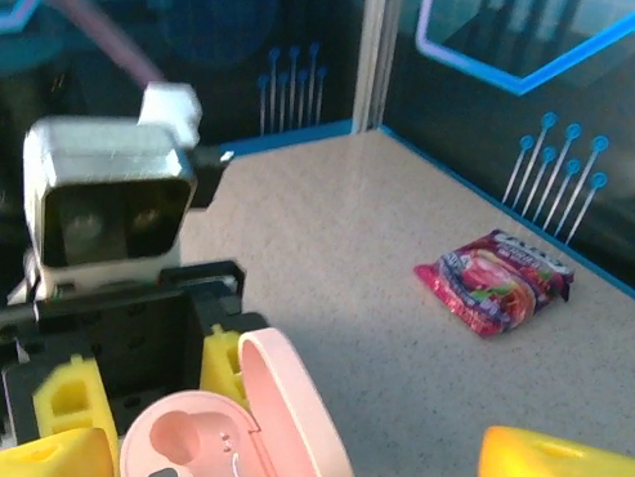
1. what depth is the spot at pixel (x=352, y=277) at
57.6 centimetres.
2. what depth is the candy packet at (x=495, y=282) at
53.3 centimetres.
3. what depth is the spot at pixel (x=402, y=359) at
48.4 centimetres.
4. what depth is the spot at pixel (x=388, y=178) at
77.4 centimetres.
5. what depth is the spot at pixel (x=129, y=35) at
68.1 centimetres.
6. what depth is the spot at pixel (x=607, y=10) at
58.0 centimetres.
